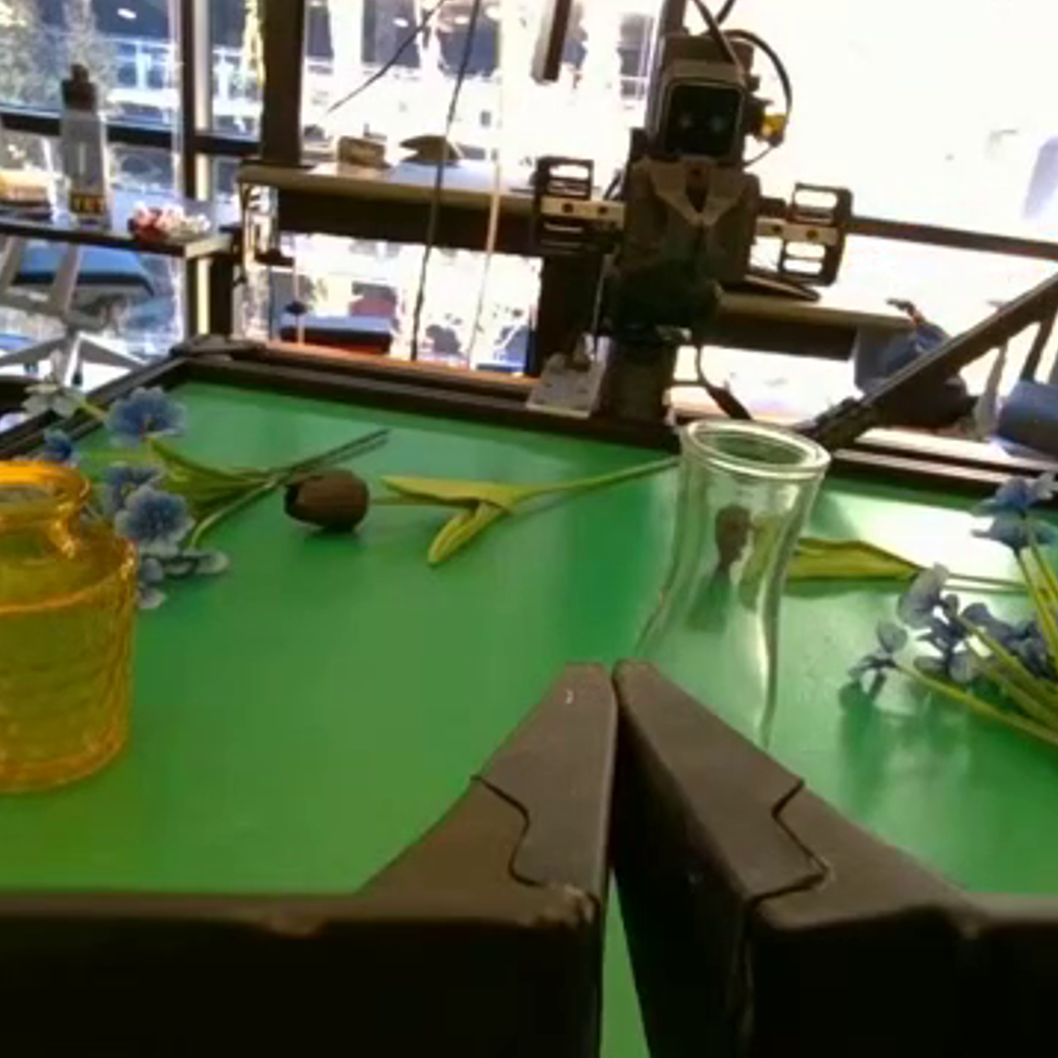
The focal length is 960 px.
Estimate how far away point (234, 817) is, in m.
0.320
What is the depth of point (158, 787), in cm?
33.0
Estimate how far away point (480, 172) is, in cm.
117.2
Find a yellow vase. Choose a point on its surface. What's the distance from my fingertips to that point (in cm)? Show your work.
Where the fingertips would meet: at (615, 703), depth ≈ 11.0 cm
Yellow vase: at (16, 589), depth ≈ 29.1 cm
Ahead = object depth - fingertip depth = 29.1 - 11.0 = 18.1 cm
Right of the fingertips ≈ -16.6 cm
Down from the fingertips ≈ -0.3 cm
Distance = √(ahead² + right² + down²) = √(18.1² + (-16.6)² + (-0.3)²) = 24.6 cm
